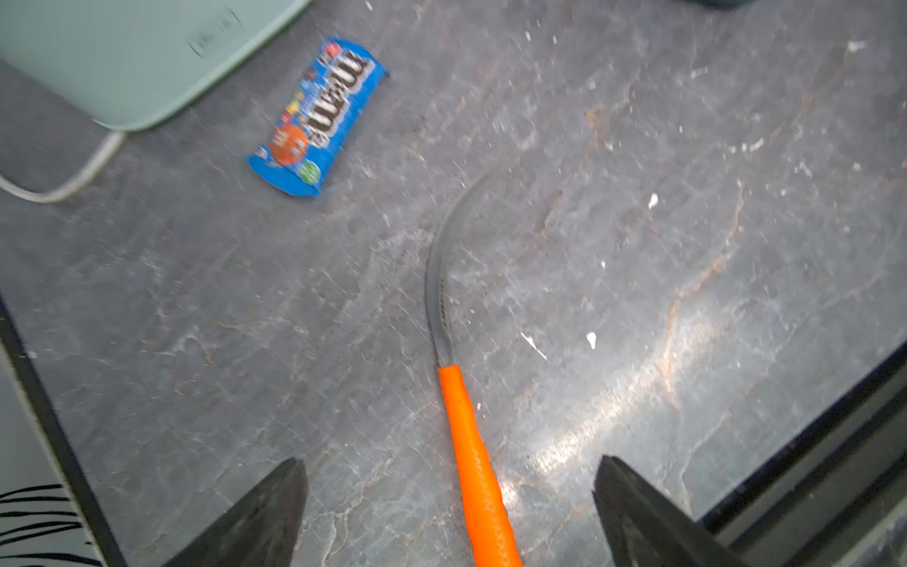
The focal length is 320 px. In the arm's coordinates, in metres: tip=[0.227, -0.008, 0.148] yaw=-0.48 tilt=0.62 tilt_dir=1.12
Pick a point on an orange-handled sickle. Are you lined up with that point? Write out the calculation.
Orange-handled sickle: at (489, 528)
Going straight down, the gripper lands at: (454, 390)
Gap right in the image ≈ 0.022 m
Gap up in the image ≈ -0.081 m
Image right, in the arm's axes = (cos(yaw), sin(yaw)) = (cos(-0.48), sin(-0.48)) = (0.887, -0.462)
Image up, in the arm's axes = (-sin(yaw), cos(yaw)) = (0.462, 0.887)
Move = gap right × image right + gap up × image up = 0.022 × (0.887, -0.462) + (-0.081) × (0.462, 0.887) = (-0.018, -0.082) m
Target = tip + move = (0.227, -0.008) + (-0.018, -0.082) = (0.209, -0.090) m
Length of the move = √((-0.018)² + (-0.082)²) = 0.084 m
Lined up (within 0.02 m)? 0.084 ≥ 0.02, so no
